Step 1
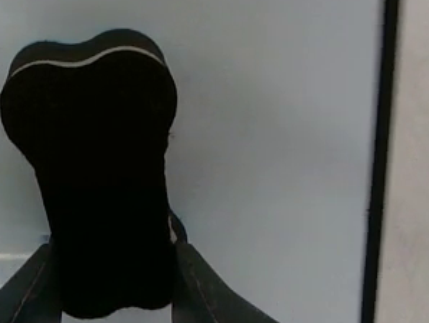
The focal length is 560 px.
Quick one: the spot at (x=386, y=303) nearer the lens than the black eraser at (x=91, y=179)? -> nope
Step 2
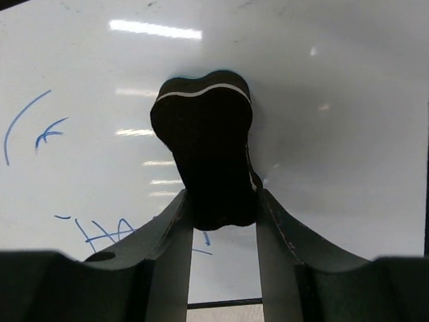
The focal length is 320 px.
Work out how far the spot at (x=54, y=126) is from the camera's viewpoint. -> approx. 16.7 centimeters
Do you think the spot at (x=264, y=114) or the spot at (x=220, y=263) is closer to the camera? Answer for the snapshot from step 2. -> the spot at (x=264, y=114)
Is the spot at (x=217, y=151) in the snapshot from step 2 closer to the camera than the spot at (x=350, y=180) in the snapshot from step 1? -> yep
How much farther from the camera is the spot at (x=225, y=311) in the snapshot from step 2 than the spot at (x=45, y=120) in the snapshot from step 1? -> 11.4 centimeters
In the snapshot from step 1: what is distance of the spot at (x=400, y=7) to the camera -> approx. 31.5 centimeters
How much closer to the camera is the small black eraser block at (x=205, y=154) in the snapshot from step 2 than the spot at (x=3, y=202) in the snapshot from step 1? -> 2.1 centimeters
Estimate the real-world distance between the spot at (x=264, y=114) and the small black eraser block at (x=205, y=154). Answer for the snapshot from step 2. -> approx. 3.5 centimeters
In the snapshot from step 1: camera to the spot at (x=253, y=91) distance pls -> approx. 16.3 centimeters
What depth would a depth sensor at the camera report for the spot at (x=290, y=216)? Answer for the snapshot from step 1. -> approx. 18.5 centimeters
